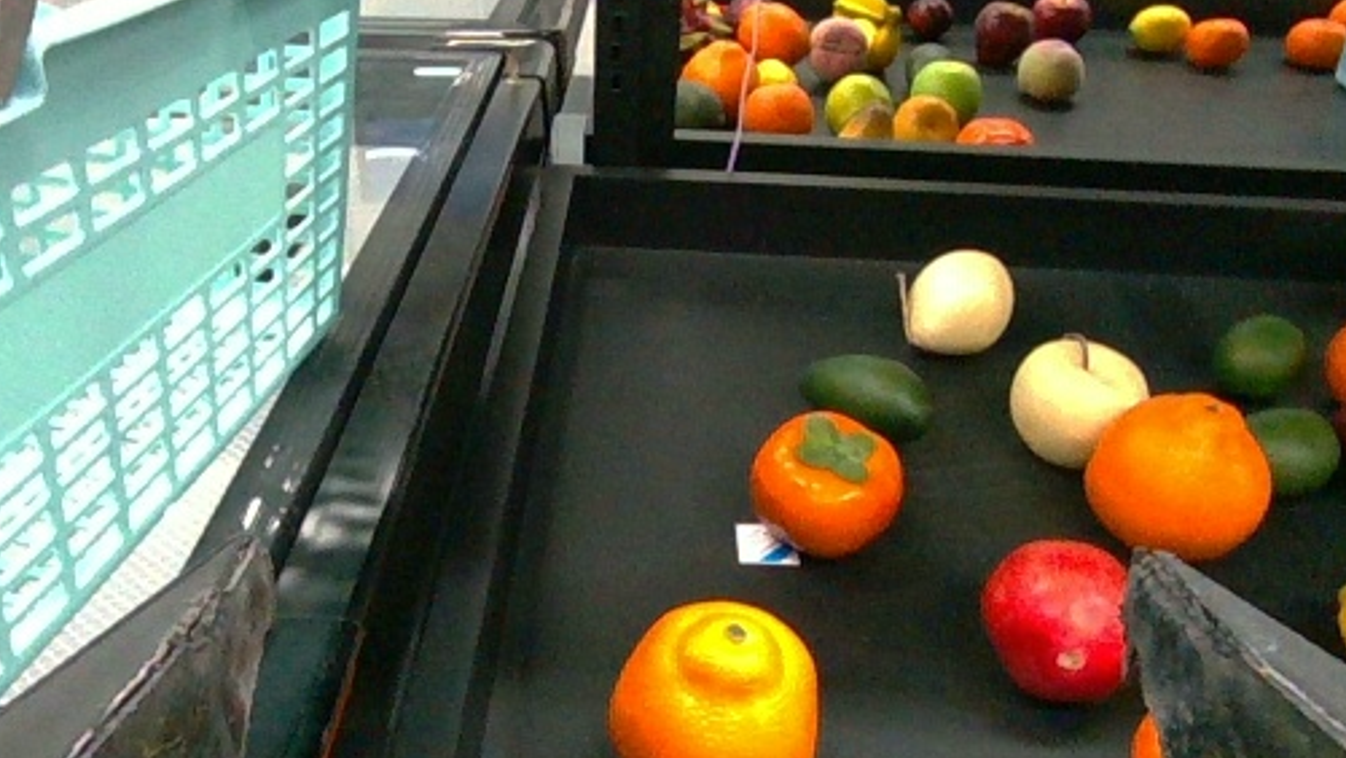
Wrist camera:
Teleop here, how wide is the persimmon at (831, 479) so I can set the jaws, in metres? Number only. 0.083
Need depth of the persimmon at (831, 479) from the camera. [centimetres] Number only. 59.7
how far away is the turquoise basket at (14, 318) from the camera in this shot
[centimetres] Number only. 28.8
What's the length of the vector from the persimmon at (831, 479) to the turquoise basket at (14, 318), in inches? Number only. 16.9
